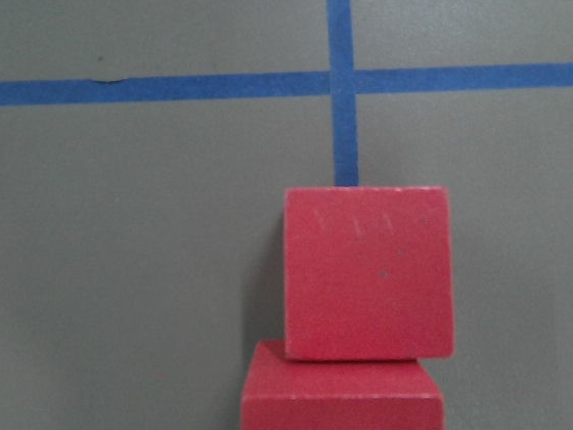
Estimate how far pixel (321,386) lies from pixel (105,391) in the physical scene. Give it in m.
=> 0.11 m
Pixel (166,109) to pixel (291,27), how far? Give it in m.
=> 0.06 m
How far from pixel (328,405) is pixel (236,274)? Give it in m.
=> 0.08 m
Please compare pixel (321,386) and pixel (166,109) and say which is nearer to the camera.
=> pixel (321,386)
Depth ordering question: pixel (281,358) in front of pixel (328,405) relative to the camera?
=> no
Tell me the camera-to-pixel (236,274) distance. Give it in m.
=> 0.19 m
